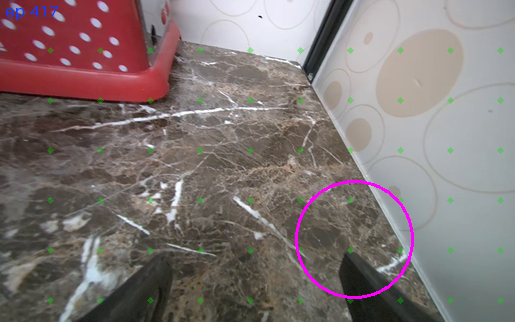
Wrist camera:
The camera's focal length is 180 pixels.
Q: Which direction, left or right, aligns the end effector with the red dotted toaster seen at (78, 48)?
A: left
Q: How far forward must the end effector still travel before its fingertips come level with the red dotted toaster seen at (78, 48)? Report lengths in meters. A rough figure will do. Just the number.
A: 0.12
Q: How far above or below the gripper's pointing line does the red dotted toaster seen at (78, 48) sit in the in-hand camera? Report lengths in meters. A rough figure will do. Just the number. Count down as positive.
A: -0.10
